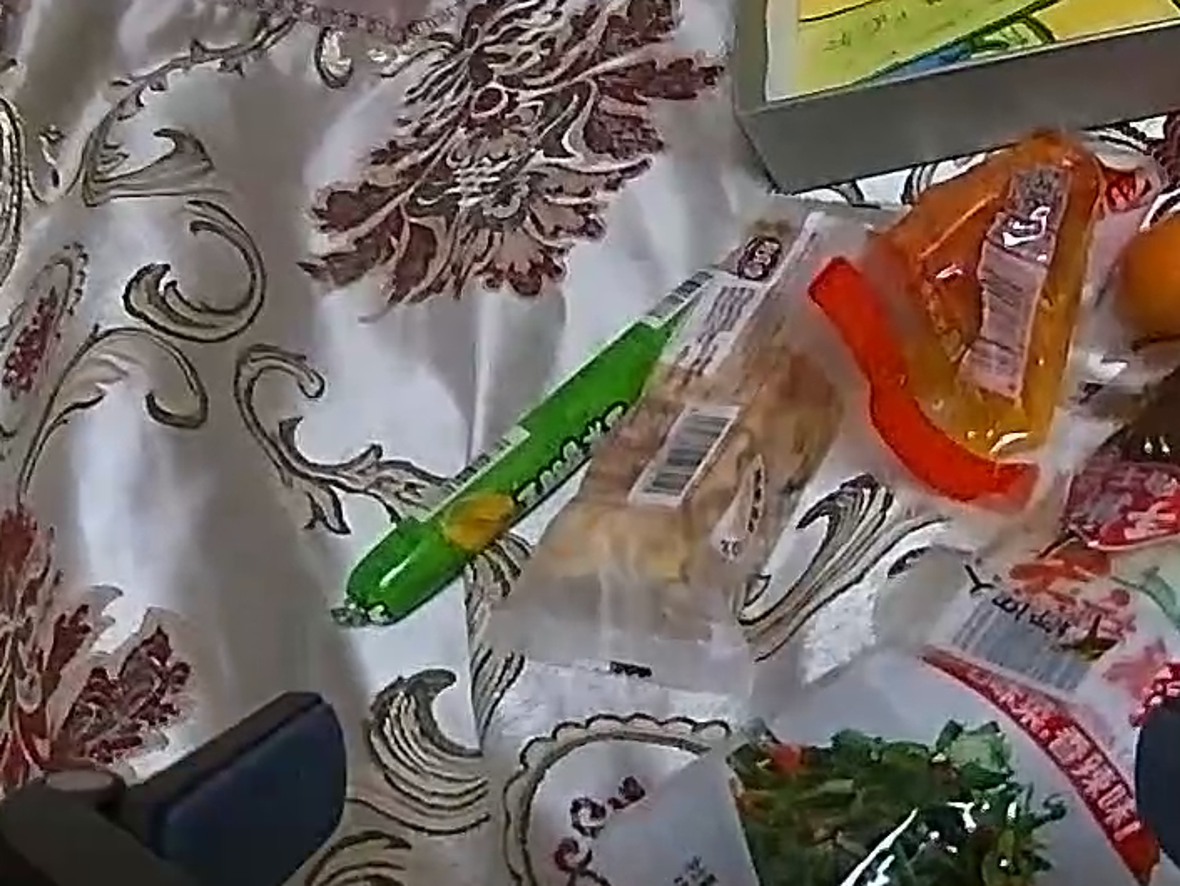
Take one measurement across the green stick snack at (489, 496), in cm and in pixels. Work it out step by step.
Physical size ≈ 11.1 cm
Edge pixels: (343, 622), (671, 342)
Size in pixels = sqrt((671 - 343)^2 + (622 - 342)^2) = 431 px
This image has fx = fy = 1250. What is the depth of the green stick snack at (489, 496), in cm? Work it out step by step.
Distance = focal length * physical size / size in pixels = 1250 * 11.1 / 431 = 32.2 cm
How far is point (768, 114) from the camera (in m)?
0.36
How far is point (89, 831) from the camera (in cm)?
8.1
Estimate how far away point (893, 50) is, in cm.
40.2
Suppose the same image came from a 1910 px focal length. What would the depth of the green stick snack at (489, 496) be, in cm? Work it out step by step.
Distance = focal length * physical size / size in pixels = 1910 * 11.1 / 431 = 49.2 cm
